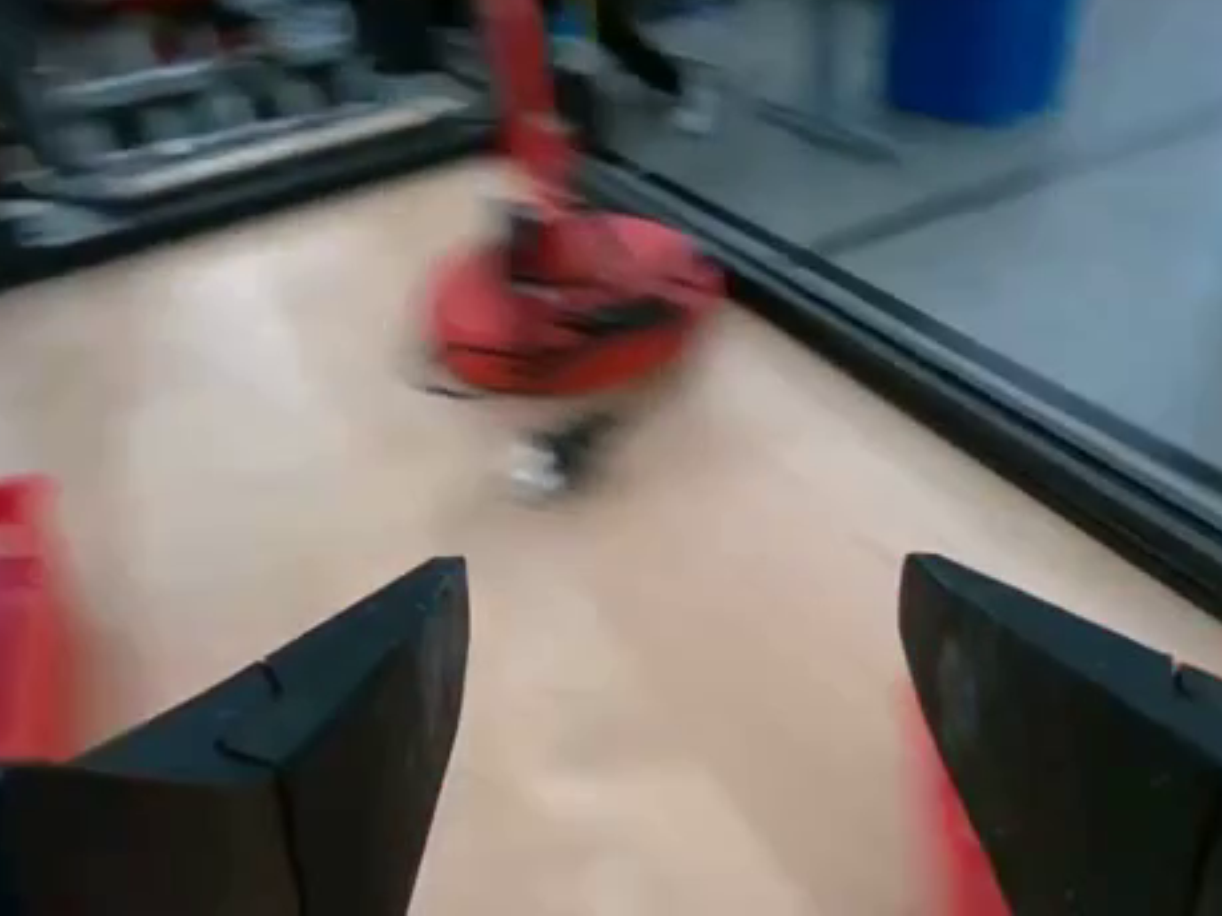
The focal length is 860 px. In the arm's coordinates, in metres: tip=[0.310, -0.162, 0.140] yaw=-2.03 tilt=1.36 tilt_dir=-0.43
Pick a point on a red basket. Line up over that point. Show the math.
Red basket: pixel (14, 728)
Going straight down, the gripper lands: below the image
Error right in the image ~ -0.174 m
Error up in the image ~ 0.063 m
Image right, in the arm's axes = (cos(yaw), sin(yaw)) = (cos(-2.03), sin(-2.03)) = (-0.443, -0.896)
Image up, in the arm's axes = (-sin(yaw), cos(yaw)) = (0.896, -0.443)
Move = error right * image right + error up * image up = -0.174 * (-0.443, -0.896) + 0.063 * (0.896, -0.443) = (0.134, 0.128) m
Target = tip + move = (0.310, -0.162) + (0.134, 0.128) = (0.444, -0.034) m
Length of the move = sqrt(0.134**2 + 0.128**2) = 0.185 m
Lined up already (within 0.02 m)? 0.185 >= 0.02, so no
